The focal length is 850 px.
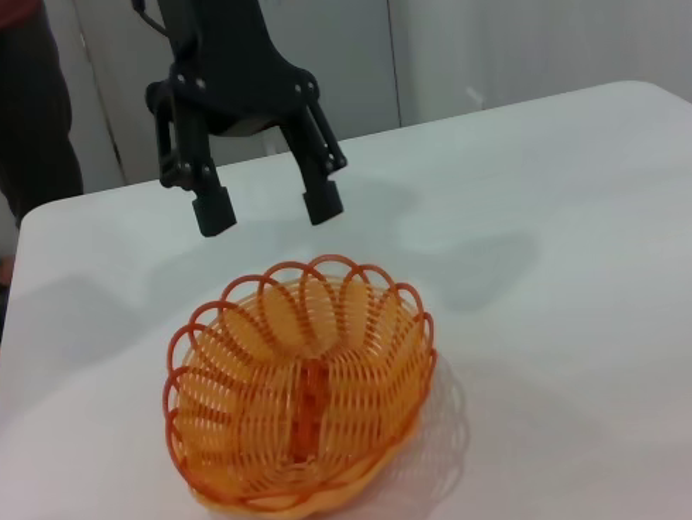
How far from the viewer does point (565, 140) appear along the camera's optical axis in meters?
0.77

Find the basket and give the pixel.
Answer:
[301, 389]

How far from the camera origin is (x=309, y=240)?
0.66 meters

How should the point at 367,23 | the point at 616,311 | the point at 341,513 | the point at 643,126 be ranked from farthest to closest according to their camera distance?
the point at 367,23 → the point at 643,126 → the point at 616,311 → the point at 341,513

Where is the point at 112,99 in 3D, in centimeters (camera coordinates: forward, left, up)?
(201.7, 55.1, 37.8)

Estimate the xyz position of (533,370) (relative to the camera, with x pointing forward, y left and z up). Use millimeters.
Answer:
(503, -109, -65)

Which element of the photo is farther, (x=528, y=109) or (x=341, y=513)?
(x=528, y=109)

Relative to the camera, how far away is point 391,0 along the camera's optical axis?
1.91m

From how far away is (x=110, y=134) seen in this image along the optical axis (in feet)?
6.74

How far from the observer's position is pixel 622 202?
664mm

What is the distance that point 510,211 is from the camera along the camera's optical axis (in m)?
0.67

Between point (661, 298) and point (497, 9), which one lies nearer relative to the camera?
point (661, 298)

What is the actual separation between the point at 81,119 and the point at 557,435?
1790mm

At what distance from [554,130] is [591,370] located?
351 millimetres

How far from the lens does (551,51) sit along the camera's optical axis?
44.87 inches

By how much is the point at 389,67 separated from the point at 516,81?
761 millimetres

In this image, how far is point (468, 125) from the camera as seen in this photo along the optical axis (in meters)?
0.82

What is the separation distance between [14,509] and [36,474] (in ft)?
0.08
